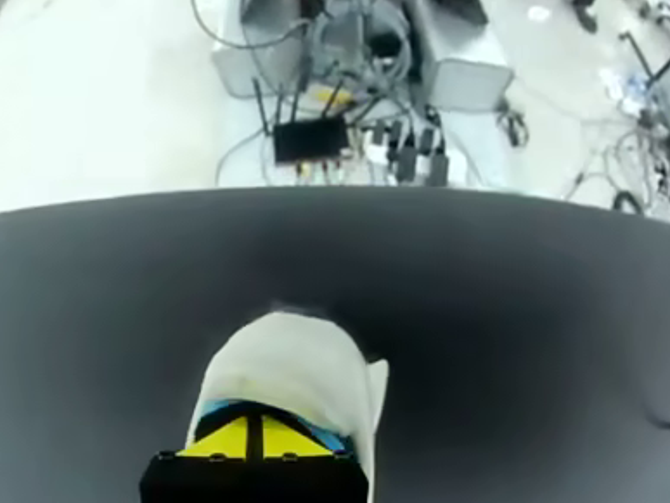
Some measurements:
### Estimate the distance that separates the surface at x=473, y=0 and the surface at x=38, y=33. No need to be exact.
217 cm

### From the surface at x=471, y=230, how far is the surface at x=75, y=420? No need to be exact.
30 cm

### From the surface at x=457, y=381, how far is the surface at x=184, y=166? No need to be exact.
102 cm

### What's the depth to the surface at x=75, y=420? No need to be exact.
19 cm

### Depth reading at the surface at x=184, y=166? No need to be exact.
101 cm

